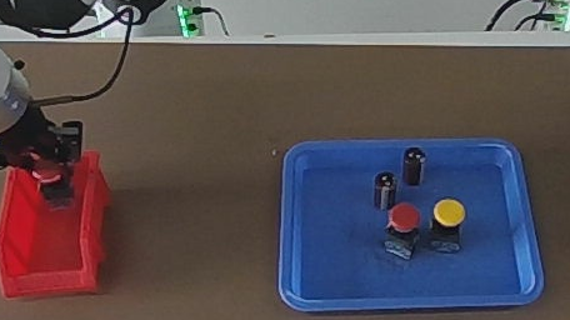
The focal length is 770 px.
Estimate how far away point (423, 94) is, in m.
1.186
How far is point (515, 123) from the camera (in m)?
1.155
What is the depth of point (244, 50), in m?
1.234
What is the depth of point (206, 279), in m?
0.991
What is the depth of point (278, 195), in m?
1.059
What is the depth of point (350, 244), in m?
1.022
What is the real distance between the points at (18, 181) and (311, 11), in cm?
115.1
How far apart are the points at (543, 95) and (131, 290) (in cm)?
66.6
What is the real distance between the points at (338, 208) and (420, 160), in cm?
13.1
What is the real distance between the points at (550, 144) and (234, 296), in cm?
50.9
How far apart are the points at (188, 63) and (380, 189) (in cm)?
40.3
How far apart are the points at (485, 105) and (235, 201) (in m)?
0.406
